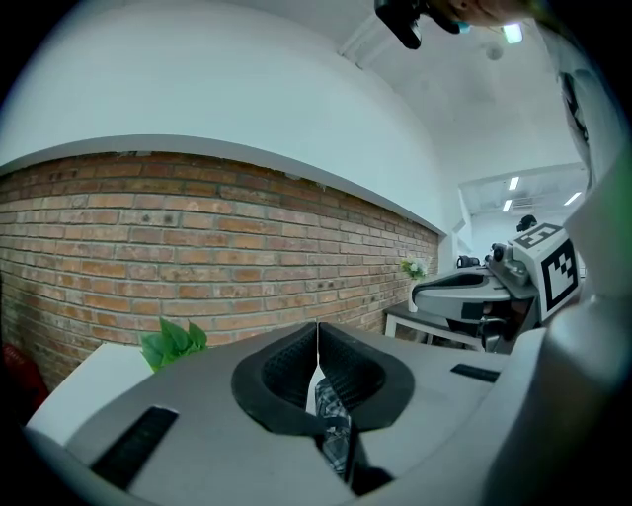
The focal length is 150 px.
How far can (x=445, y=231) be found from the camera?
58.27 inches

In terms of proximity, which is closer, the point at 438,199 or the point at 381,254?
the point at 381,254

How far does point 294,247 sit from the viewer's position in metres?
0.63

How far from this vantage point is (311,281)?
0.67m

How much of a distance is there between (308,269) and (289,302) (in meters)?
0.17

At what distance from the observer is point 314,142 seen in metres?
0.52

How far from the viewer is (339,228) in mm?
761

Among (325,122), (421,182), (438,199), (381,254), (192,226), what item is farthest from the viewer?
(438,199)

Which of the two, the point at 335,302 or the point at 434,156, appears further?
the point at 434,156

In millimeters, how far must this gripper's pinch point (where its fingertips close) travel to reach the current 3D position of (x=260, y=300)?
514

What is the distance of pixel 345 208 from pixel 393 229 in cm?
49.8

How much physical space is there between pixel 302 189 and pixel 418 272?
81.0 cm

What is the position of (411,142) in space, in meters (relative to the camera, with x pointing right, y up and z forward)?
(0.858, 0.996, 1.042)

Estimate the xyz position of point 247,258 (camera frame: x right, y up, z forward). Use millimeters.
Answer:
(-260, -23, 529)

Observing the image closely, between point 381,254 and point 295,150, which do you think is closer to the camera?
point 295,150

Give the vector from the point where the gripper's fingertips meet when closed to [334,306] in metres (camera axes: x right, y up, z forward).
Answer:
(0.082, -0.227, 0.625)

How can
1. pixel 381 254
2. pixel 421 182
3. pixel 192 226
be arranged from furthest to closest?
pixel 421 182
pixel 381 254
pixel 192 226

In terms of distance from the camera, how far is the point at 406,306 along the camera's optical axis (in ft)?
3.16

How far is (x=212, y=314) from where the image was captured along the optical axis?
1.497 feet

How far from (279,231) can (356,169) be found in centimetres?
46.0

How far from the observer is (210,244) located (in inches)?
18.21

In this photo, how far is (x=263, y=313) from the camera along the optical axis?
55.3 centimetres

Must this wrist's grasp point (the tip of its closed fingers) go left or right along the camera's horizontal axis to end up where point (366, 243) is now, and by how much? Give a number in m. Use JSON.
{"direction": "right", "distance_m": 0.294}

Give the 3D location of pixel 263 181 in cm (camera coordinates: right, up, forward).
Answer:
(-21.9, 29.1, 55.9)

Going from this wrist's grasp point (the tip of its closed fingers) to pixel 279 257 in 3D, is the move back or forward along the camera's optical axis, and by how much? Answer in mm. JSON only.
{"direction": "forward", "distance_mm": 485}

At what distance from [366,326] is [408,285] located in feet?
1.94

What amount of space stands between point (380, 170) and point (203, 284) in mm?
992
